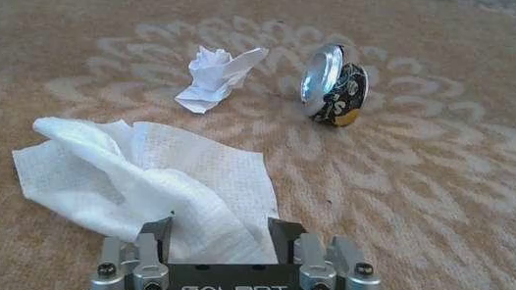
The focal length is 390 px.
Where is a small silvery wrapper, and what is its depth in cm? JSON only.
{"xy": [335, 85], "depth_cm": 31.1}
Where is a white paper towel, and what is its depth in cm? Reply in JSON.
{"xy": [116, 176], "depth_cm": 23.5}
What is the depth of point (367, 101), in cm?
39.2
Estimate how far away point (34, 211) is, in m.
0.240
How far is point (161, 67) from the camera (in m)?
0.397
